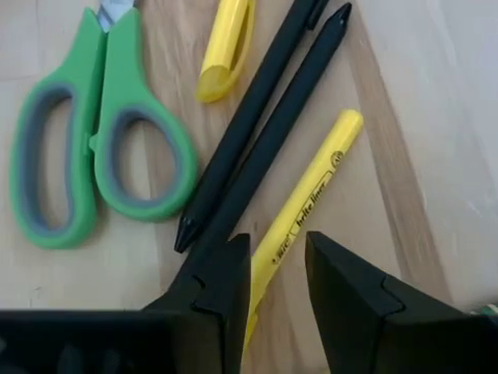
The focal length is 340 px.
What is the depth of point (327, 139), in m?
0.134
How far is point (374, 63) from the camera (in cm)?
14.4
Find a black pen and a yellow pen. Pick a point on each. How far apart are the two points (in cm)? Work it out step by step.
Black pen: pixel (224, 165), depth ≈ 13.1 cm
Yellow pen: pixel (233, 19), depth ≈ 13.9 cm
Offset across the image ≈ 6.2 cm
Depth offset = 13.9 - 13.1 = 0.8 cm
Total distance = √(offset across the image² + depth offset²) = √(6.2² + 0.8²) = 6.3 cm
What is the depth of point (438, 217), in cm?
13.2
